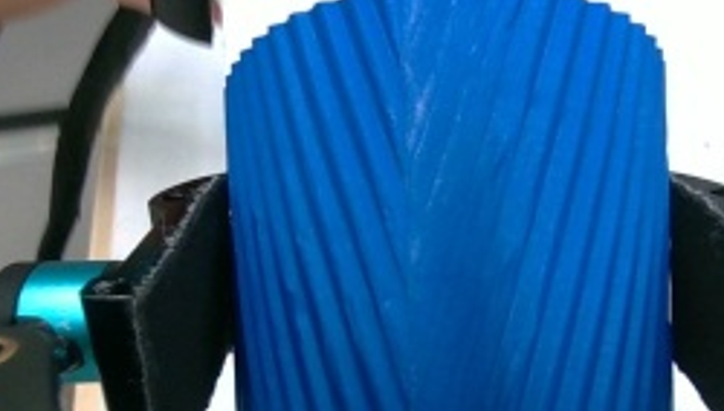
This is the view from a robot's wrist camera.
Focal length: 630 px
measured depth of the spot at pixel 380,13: 7.2 centimeters
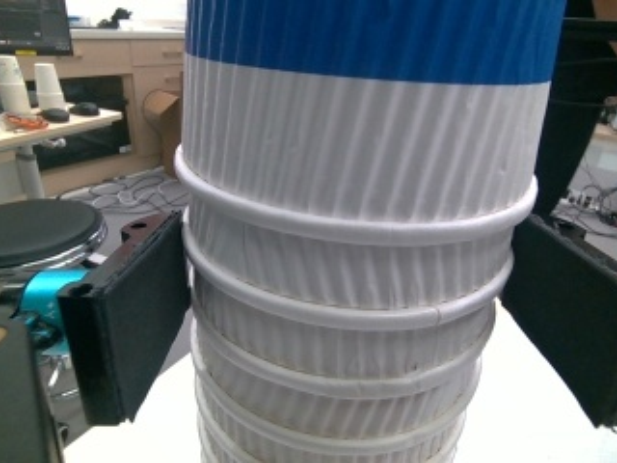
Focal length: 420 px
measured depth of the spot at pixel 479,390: 42.3 centimeters
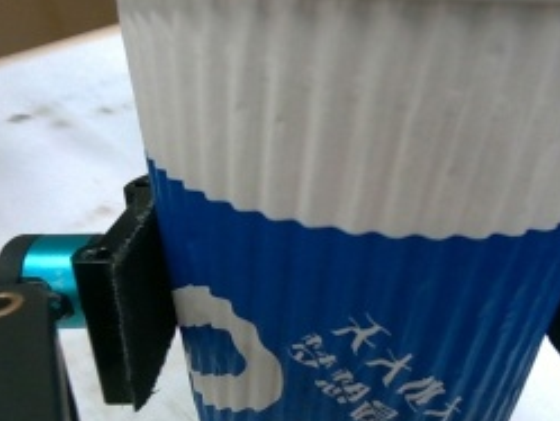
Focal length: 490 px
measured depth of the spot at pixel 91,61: 53.0 centimeters
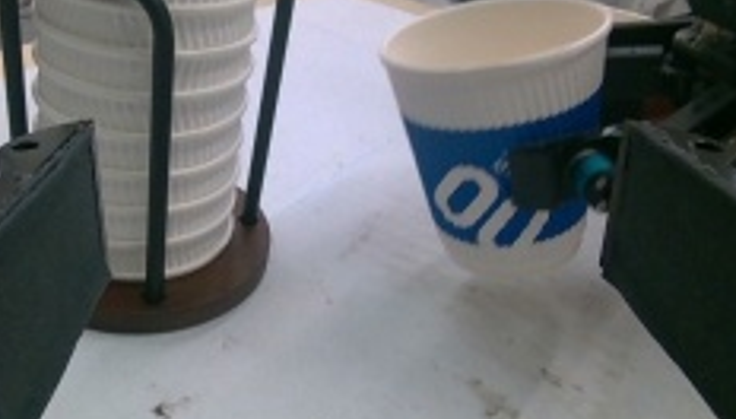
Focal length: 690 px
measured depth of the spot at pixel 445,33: 27.8 centimeters
